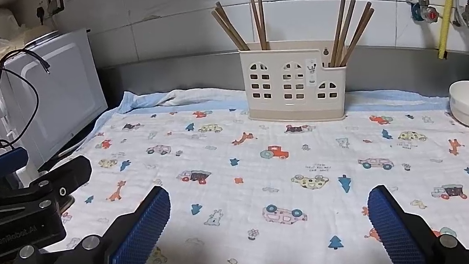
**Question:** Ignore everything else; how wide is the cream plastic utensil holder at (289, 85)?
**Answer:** Somewhere near 0.19 m.

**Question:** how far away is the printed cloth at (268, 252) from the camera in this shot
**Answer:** It's 0.26 m away.

